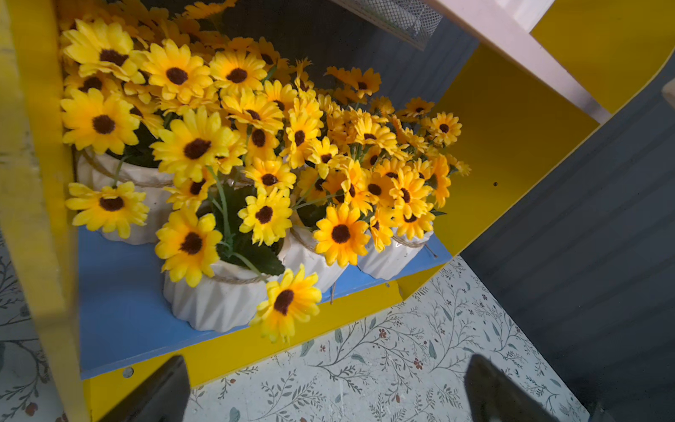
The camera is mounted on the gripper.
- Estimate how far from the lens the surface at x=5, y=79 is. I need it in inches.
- 2.6 inches.
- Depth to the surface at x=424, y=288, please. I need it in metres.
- 0.633 metres.
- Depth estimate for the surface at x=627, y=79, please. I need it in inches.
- 13.4 inches.
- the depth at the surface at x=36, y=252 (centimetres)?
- 10.1 centimetres.
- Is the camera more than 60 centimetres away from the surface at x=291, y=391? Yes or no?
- No.
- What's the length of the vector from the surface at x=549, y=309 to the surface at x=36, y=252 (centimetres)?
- 91.3 centimetres.
